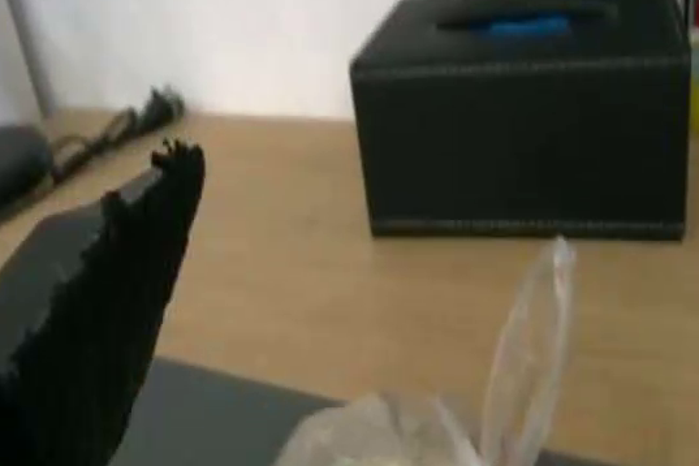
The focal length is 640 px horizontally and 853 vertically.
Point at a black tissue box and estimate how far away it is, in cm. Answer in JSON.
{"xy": [523, 111], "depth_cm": 37.8}
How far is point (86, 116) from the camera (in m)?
0.72
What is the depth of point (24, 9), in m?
0.73
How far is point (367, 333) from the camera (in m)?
0.37
